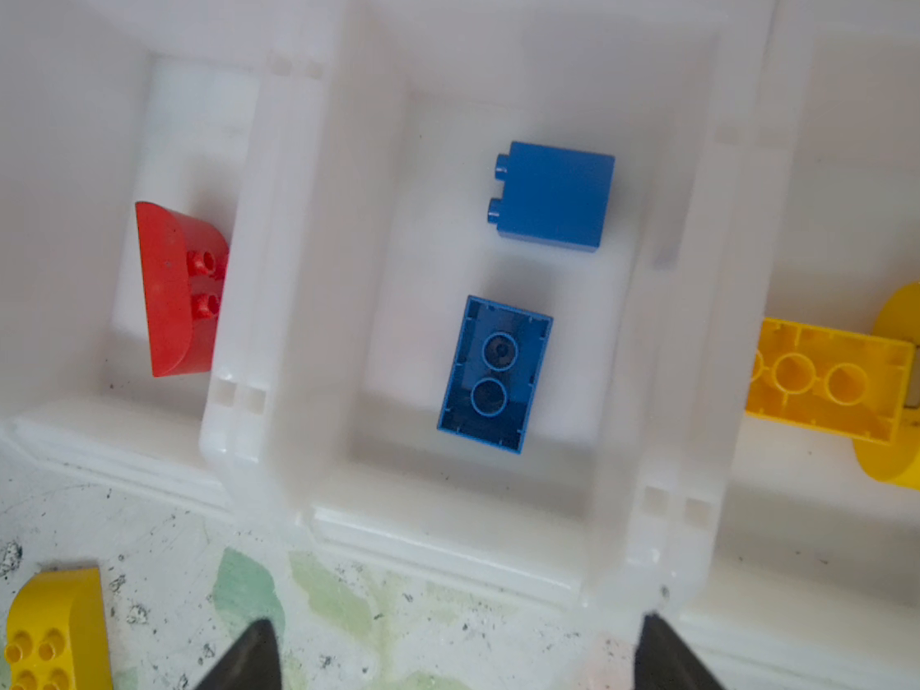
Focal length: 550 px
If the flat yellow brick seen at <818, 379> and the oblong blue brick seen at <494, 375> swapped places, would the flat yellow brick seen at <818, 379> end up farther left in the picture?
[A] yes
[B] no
[A]
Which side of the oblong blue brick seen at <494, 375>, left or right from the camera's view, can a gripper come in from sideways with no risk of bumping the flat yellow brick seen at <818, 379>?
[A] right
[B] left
[B]
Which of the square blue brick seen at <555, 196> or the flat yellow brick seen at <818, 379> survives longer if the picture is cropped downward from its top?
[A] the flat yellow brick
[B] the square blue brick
[A]
